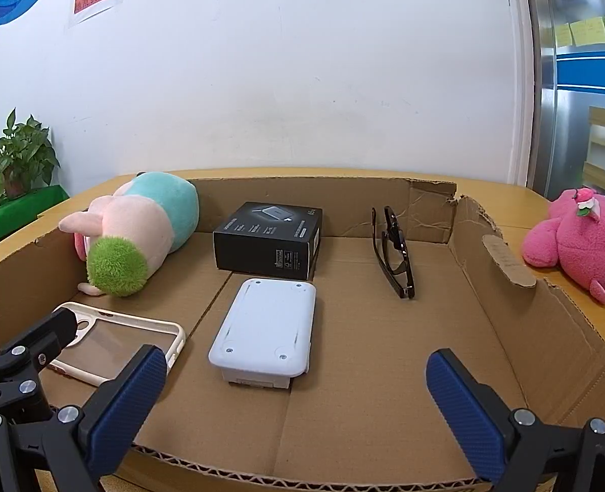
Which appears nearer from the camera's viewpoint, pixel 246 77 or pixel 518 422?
pixel 518 422

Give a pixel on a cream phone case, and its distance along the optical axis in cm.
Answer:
(117, 342), 22.0 cm

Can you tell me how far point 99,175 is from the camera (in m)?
0.978

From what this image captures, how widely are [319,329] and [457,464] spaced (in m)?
0.150

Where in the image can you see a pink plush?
(592, 246)

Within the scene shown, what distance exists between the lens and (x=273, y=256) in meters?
0.309

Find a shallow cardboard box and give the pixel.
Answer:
(344,489)

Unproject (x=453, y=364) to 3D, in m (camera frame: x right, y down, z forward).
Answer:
(0.049, 0.038, 0.087)

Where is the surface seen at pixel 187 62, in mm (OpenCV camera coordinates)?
(-344, -564, 784)

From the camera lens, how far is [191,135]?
886mm

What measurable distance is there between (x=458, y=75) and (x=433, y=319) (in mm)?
796

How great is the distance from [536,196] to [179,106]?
1.098 metres

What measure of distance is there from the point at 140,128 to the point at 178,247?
77.5cm

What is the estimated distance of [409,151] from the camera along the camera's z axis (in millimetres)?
835

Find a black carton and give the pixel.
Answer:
(268, 238)

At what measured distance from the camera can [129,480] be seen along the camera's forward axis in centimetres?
11.3

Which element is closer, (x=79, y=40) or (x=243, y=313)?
(x=243, y=313)

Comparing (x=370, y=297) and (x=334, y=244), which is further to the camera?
(x=334, y=244)

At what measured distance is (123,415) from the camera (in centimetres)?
6.6

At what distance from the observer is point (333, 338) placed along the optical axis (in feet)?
0.772

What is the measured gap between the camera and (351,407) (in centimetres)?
17.5
